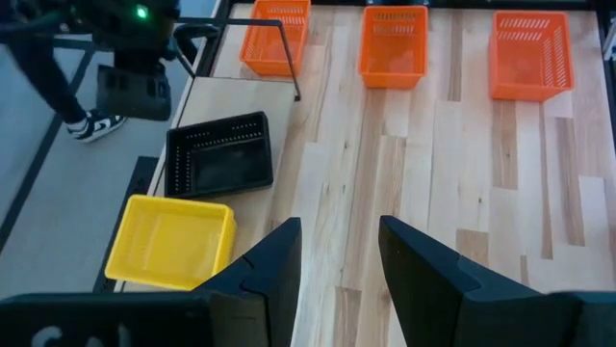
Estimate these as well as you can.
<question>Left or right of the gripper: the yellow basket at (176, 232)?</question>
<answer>Left</answer>
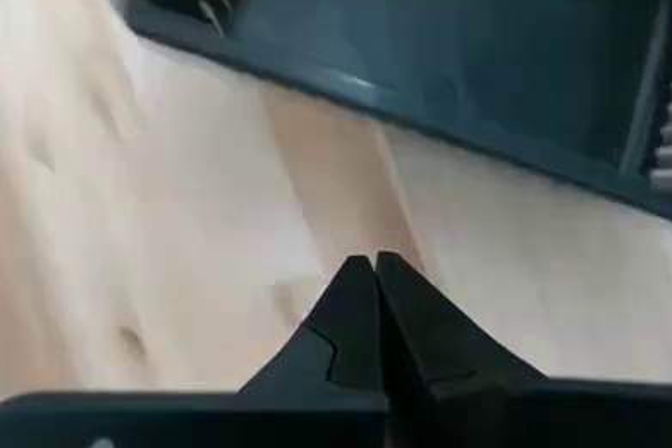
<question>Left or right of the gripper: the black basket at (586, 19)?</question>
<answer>Right</answer>
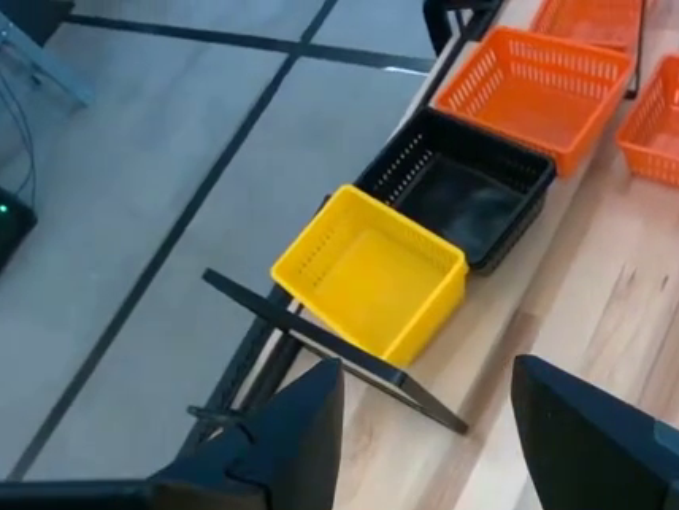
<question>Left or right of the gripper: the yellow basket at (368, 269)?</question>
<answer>Left</answer>
